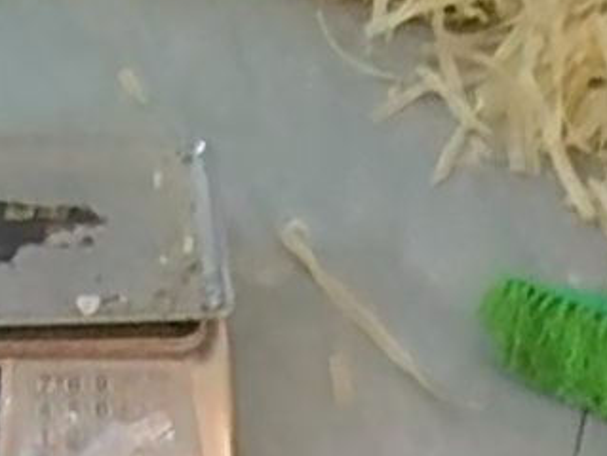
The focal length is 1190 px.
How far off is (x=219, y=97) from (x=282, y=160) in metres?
0.150

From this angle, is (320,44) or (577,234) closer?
(577,234)

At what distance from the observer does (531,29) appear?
4.751ft

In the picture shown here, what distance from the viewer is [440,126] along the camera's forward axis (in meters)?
1.368

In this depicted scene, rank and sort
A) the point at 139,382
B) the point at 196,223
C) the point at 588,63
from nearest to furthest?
the point at 139,382 < the point at 196,223 < the point at 588,63

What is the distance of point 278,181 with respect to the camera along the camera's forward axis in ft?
4.287

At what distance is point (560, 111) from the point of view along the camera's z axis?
4.483ft

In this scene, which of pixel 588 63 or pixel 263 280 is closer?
pixel 263 280

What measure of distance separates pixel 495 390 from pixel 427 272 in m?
0.164

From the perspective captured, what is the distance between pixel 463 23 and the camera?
147.2cm

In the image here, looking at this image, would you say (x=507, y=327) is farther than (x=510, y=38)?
No

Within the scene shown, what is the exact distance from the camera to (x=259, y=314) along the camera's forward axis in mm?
1086

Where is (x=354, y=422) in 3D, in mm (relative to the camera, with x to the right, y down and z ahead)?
(43, 163, 1006)

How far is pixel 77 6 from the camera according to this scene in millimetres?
1509

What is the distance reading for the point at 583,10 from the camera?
146.2cm

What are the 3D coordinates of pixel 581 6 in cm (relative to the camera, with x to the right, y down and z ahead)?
(34.5, -27.5, 147.3)

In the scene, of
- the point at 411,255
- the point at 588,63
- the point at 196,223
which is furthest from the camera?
the point at 588,63

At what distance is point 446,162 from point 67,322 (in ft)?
1.783

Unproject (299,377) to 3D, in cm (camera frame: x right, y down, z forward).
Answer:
(-0.3, 12.8, 102.8)

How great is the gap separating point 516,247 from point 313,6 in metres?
0.495

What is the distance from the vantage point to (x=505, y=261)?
3.940 feet

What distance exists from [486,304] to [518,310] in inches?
1.60

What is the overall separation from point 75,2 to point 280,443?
2.509 feet
